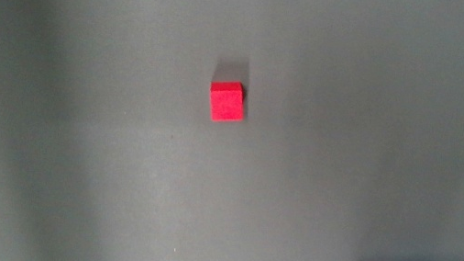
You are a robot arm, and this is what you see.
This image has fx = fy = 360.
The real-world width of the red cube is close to 1.4 inches.
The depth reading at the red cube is 15.7 inches.
